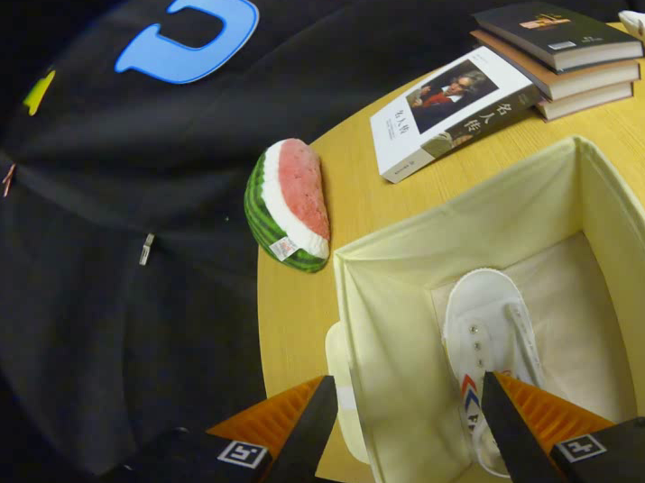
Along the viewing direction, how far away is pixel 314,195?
0.497 m
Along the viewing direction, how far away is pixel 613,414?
0.122 m
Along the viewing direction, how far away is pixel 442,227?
0.218 m
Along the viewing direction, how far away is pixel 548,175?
0.155 m
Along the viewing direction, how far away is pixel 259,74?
0.559 m
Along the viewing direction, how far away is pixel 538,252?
0.244 m
